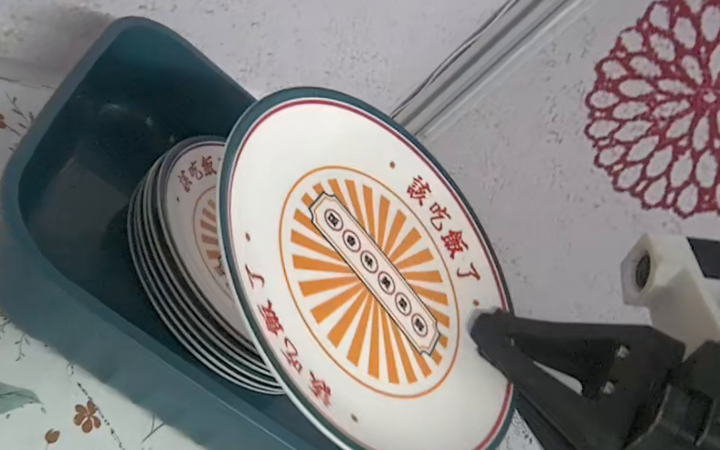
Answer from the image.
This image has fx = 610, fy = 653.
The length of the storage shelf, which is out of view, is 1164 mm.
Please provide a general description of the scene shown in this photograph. A black gripper holds the edge of a white plate decorated with an orange sunburst and red Chinese characters. Behind it, a stack of similar plates rests in a dark teal plastic bin. The surrounding pale surface includes a floral-patterned area and a red lace-like design.
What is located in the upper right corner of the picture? A red lace-like floral pattern
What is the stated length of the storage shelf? The stated length of the storage shelf is 1164 mm.
what depth is the point at (x=54, y=424) at 28.5 cm
Which is farther away in this picture, the tilted orange-sunburst plate at (x=367, y=274) or the point at (x=433, y=18)? the point at (x=433, y=18)
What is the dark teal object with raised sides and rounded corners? A plastic bin
